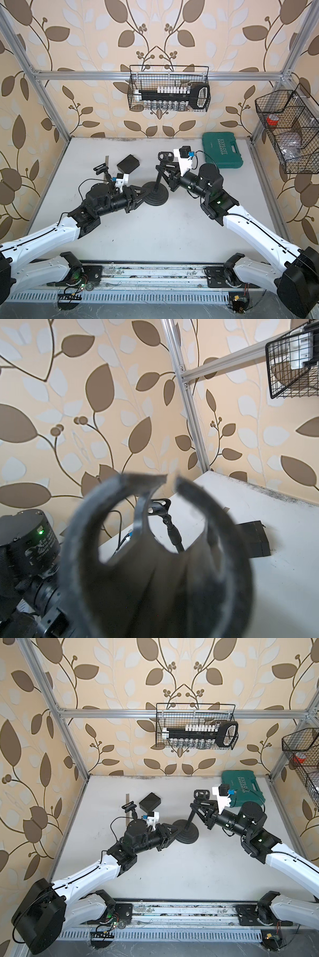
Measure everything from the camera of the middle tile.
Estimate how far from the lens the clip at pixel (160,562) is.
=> About 93 mm from the camera.
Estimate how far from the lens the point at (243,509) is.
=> About 572 mm from the camera.
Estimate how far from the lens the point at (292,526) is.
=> About 453 mm from the camera.
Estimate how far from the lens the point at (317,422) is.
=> About 404 mm from the camera.
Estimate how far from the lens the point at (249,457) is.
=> About 626 mm from the camera.
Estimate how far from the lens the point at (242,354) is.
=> About 485 mm from the camera.
